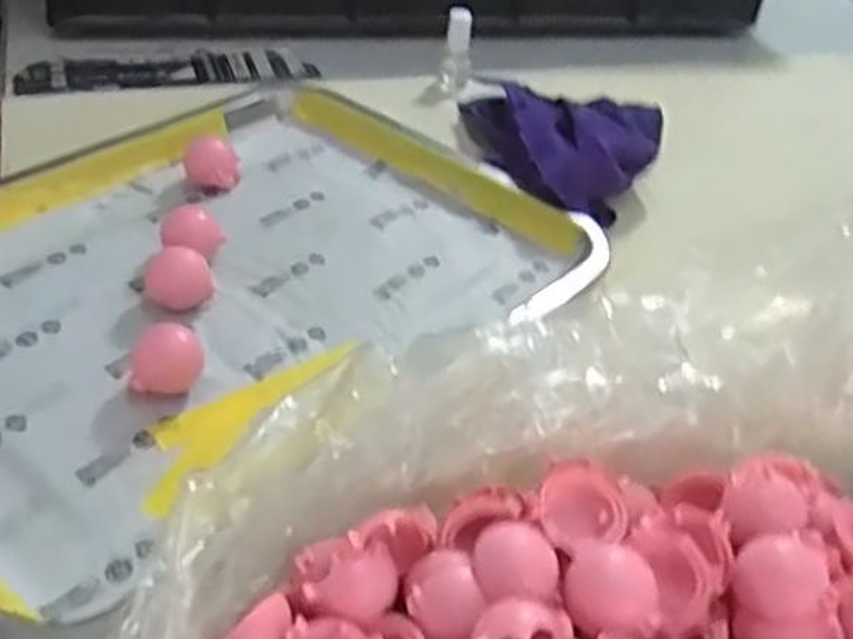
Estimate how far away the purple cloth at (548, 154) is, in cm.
59.4
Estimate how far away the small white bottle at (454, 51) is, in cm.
69.8
